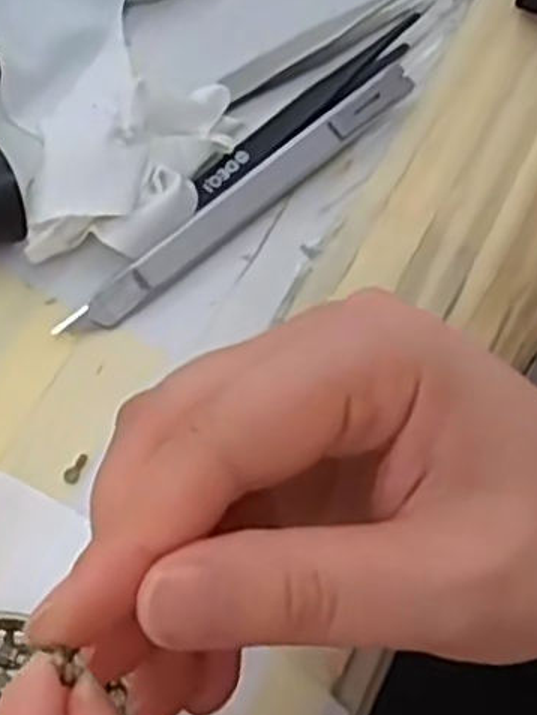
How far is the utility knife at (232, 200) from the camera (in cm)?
28.9
